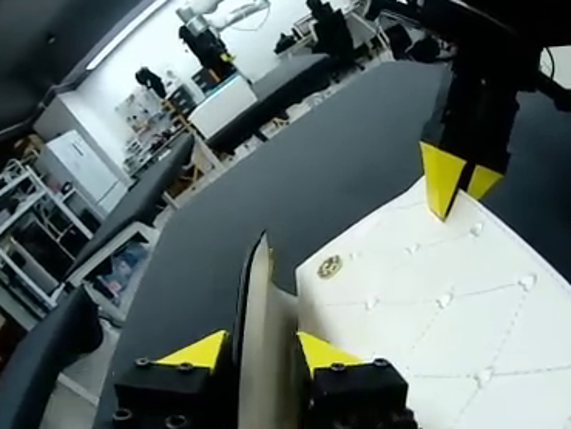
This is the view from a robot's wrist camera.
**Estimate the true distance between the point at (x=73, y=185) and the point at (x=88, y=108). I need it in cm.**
roughly 209 centimeters

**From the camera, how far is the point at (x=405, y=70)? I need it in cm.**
The camera is 58 centimeters from the point at (x=405, y=70).

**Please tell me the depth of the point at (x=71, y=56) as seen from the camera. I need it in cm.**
Approximately 446 centimeters.

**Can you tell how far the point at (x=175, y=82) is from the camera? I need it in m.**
The point at (x=175, y=82) sits about 5.17 meters away.

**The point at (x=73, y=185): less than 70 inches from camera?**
no

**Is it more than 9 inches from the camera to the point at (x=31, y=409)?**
yes

